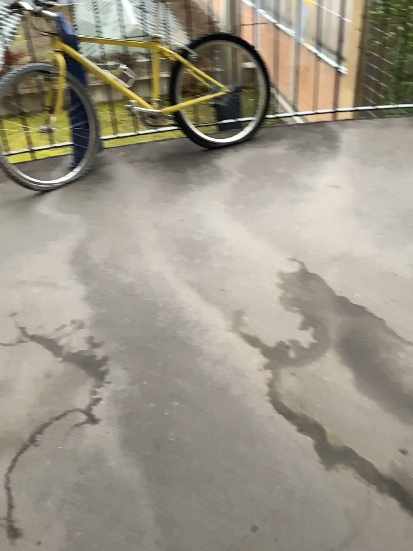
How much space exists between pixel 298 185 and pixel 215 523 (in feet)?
6.00

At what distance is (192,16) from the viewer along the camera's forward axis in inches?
115

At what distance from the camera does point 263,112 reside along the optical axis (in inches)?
128

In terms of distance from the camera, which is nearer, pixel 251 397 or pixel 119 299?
pixel 251 397

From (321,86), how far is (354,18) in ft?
1.35

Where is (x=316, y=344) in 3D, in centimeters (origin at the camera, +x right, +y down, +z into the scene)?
(38, 24, 186)

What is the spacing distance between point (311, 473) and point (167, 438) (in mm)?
421

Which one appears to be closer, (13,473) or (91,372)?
(13,473)

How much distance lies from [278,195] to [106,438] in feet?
5.11

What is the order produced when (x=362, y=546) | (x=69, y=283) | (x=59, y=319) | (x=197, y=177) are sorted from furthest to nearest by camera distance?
(x=197, y=177) > (x=69, y=283) > (x=59, y=319) > (x=362, y=546)

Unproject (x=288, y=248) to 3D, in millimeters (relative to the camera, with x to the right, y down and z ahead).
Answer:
(359, -118, 2331)

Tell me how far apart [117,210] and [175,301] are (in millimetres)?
796

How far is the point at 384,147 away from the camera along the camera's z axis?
307 cm

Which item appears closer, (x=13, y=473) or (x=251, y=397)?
(x=13, y=473)

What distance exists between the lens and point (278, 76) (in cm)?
317

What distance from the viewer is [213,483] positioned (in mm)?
1472

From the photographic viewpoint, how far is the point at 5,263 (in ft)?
7.72

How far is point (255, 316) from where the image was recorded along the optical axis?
199 centimetres

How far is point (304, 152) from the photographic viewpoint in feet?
10.1

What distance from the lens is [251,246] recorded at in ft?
7.75

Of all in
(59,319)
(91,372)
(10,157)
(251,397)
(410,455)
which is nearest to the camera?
(410,455)

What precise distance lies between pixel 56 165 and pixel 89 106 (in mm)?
373

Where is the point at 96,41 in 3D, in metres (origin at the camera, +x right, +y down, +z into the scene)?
(-0.58, -1.24, 2.81)
